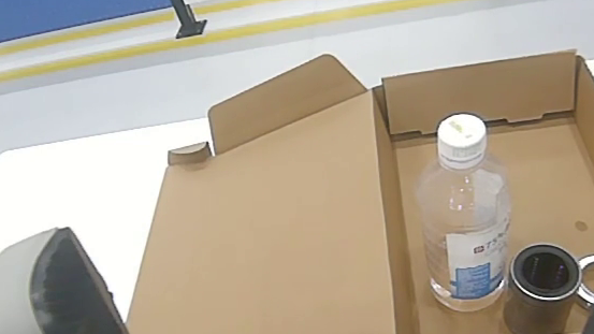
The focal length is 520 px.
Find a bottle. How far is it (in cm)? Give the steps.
Location: (464, 212)
Edges: (421, 219), (510, 205)
Apparent span = sqrt((510 - 421)^2 + (219 - 205)^2) = 90 px
Physical span ≈ 6.1 cm
Depth = focal length * physical span / apparent span = 520 * 6.1 / 90 = 35.2 cm
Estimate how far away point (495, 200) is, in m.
0.34
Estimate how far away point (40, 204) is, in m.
0.64
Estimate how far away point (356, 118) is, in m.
0.53
